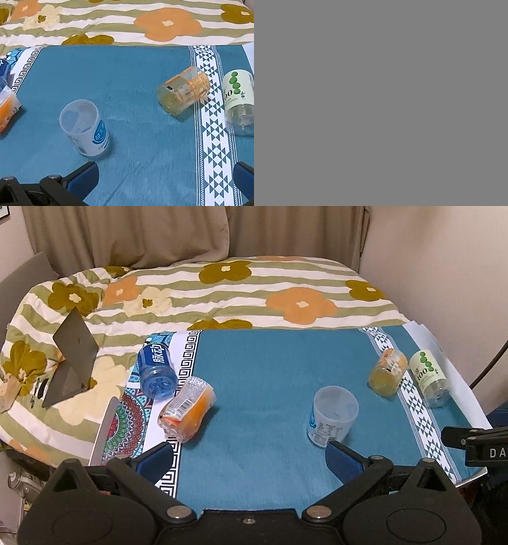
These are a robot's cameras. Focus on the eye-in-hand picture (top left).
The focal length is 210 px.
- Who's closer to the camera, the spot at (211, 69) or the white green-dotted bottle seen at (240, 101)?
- The white green-dotted bottle seen at (240, 101)
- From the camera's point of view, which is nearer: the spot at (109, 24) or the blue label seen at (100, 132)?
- The blue label seen at (100, 132)
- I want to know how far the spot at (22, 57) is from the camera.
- 0.521 m
